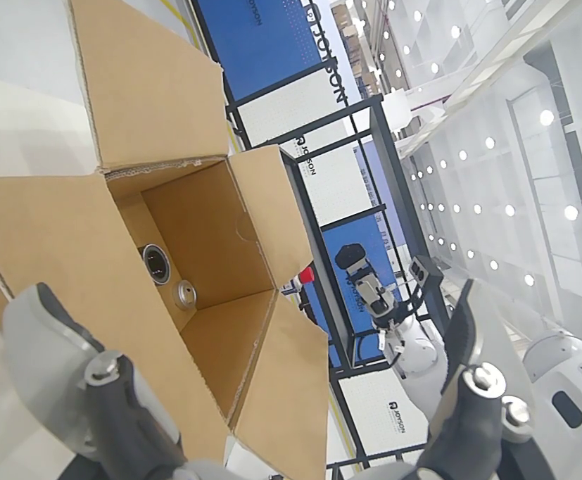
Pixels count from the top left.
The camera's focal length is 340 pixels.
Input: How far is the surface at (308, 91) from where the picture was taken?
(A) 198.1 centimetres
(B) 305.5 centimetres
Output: (B) 305.5 centimetres
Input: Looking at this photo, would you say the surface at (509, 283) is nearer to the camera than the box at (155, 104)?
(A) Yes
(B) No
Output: (B) No
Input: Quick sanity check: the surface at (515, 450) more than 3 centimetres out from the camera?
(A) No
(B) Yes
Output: (B) Yes
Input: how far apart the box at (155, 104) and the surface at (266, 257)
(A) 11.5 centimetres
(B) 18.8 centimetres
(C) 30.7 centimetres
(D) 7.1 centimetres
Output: (C) 30.7 centimetres
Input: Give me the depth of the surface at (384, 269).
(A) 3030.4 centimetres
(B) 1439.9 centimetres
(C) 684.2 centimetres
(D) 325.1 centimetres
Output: (D) 325.1 centimetres
